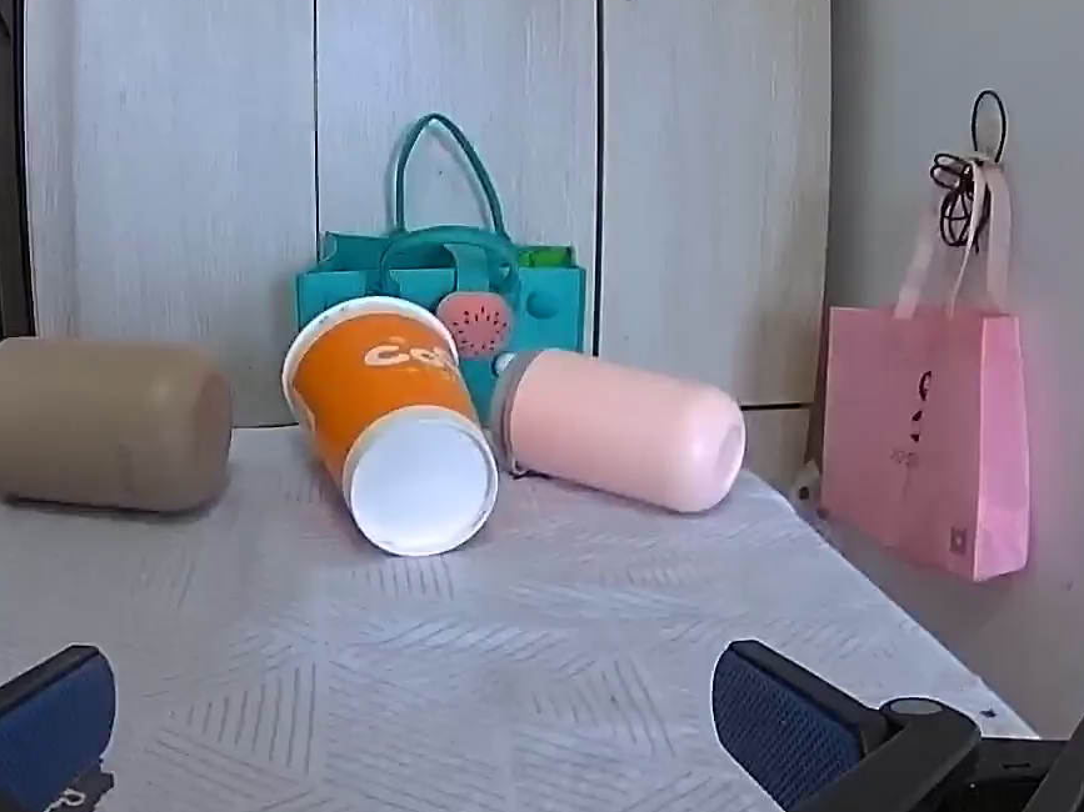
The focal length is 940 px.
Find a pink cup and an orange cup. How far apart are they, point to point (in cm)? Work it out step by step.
Pink cup: pixel (632, 429), depth ≈ 40.5 cm
Orange cup: pixel (400, 422), depth ≈ 34.7 cm
Difference in the image plane ≈ 10.2 cm
Depth difference = 40.5 - 34.7 = 5.8 cm
Straight-line distance = √(difference in the image plane² + depth difference²) = √(10.2² + 5.8²) = 11.7 cm
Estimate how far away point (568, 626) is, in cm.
31.0
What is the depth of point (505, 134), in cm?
106.6
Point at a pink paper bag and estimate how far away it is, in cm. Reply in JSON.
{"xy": [932, 435], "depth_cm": 84.1}
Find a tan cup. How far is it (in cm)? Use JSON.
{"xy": [103, 441], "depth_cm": 37.0}
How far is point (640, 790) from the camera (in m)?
0.224
